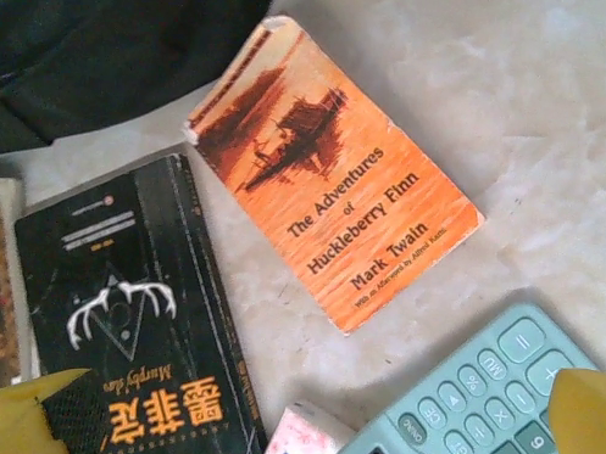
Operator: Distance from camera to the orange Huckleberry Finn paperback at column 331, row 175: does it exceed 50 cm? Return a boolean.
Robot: False
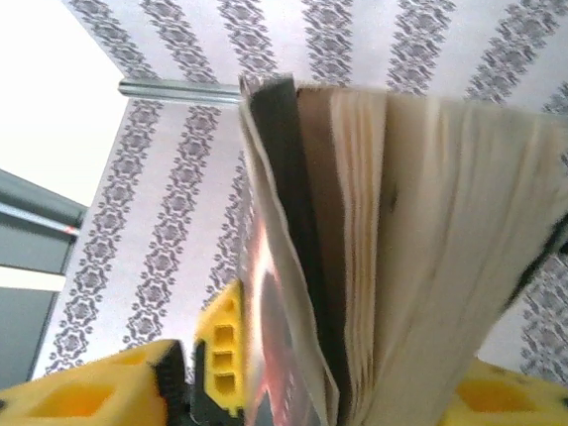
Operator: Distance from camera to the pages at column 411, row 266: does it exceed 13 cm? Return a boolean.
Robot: False
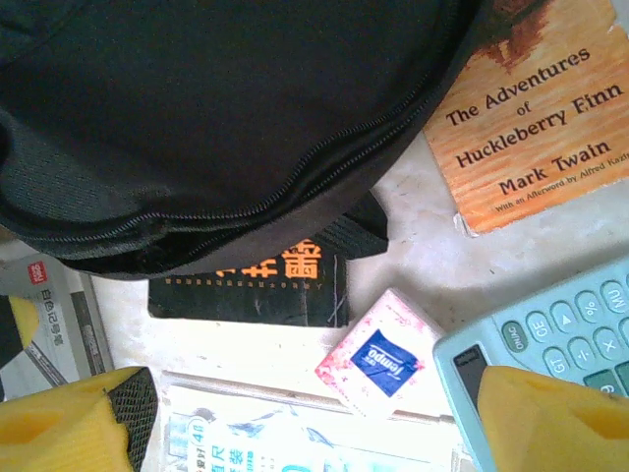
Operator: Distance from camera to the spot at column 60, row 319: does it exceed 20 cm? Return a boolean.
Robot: True
